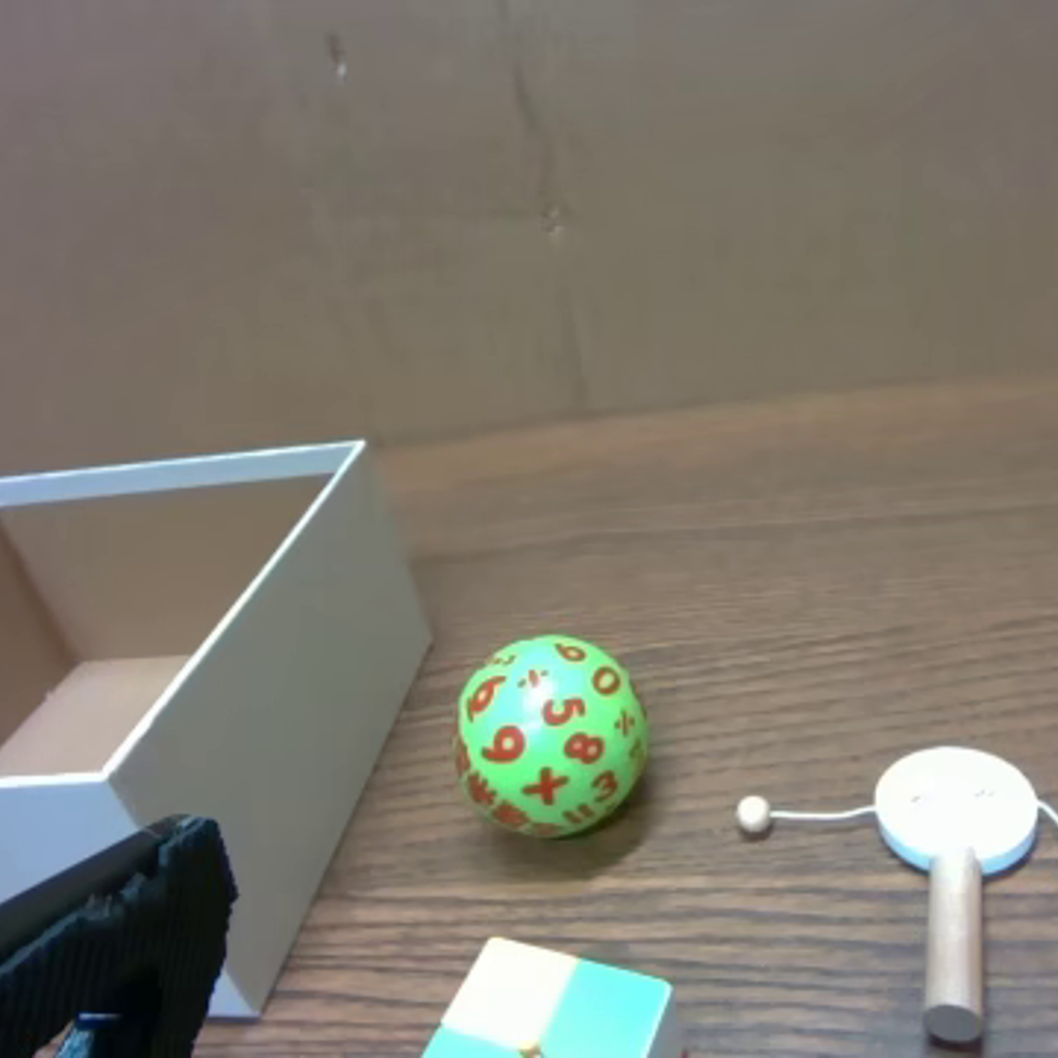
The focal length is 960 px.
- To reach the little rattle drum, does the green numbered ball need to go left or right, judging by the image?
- Right
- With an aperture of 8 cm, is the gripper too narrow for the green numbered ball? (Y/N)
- N
